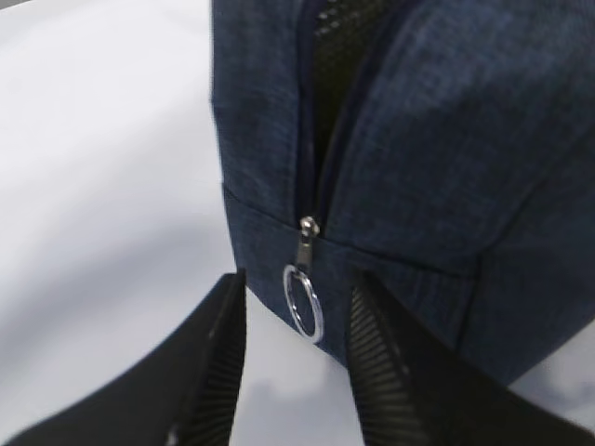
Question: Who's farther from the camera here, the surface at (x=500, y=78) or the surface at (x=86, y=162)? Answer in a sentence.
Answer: The surface at (x=86, y=162) is more distant.

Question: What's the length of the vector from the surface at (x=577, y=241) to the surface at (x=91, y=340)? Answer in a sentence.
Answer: It's about 216 millimeters.

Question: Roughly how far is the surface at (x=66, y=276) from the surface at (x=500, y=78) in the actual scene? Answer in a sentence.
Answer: It's about 249 millimeters.

